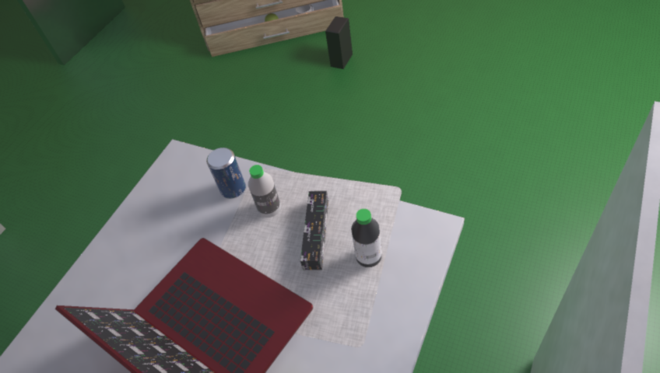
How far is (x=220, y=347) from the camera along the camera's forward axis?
42.57 inches

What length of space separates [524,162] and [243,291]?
54.14 inches

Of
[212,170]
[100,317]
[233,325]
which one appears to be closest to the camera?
[100,317]

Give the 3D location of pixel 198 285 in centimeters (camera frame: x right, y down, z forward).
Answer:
(-28.6, 21.6, 117.7)

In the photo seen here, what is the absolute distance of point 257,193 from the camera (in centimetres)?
121.2

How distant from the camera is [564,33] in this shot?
2550 millimetres

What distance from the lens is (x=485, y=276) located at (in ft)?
6.000

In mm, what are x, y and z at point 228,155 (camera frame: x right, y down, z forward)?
(-236, -72, 1257)

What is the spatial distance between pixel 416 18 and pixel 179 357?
222.5 cm

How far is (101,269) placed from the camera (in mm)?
1251

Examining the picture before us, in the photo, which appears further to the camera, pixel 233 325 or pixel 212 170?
pixel 212 170

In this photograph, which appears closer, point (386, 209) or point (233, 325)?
point (233, 325)

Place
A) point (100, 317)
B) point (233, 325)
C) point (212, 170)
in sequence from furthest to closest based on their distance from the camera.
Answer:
point (212, 170) > point (233, 325) > point (100, 317)

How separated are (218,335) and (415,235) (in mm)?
473

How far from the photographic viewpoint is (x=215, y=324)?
1114 mm

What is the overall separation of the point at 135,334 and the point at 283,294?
30.0cm

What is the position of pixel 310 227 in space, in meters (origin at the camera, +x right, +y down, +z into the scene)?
(-0.043, 0.091, 1.204)

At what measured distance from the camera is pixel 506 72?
7.985 ft

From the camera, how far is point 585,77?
2.355 metres

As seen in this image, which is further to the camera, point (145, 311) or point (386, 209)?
point (386, 209)

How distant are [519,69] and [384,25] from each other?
727 millimetres

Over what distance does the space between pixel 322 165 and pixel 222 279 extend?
110.1cm

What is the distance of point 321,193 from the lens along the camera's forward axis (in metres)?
1.259
